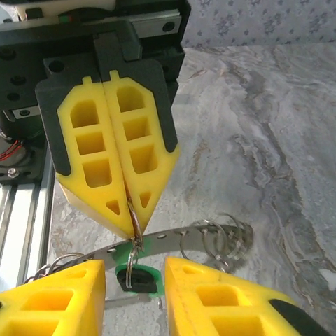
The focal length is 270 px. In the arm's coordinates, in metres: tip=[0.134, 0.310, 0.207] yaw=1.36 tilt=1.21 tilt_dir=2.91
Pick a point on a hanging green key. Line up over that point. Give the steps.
Hanging green key: pixel (142, 282)
Where the gripper would land: (133, 297)
Error right in the picture ~ 0.004 m
Error up in the picture ~ 0.005 m
Picture right, in the arm's axes = (cos(yaw), sin(yaw)) = (cos(1.36), sin(1.36)) = (0.209, 0.978)
Picture up, in the arm's axes = (-sin(yaw), cos(yaw)) = (-0.978, 0.209)
Move = error right * picture right + error up * picture up = 0.004 * (0.209, 0.978) + 0.005 * (-0.978, 0.209) = (-0.004, 0.005) m
Goal = tip + move = (0.134, 0.310) + (-0.004, 0.005) = (0.130, 0.315) m
Length of the move = sqrt((-0.004)**2 + 0.005**2) = 0.006 m
Lined up already (within 0.02 m)? 0.006 < 0.02, so yes
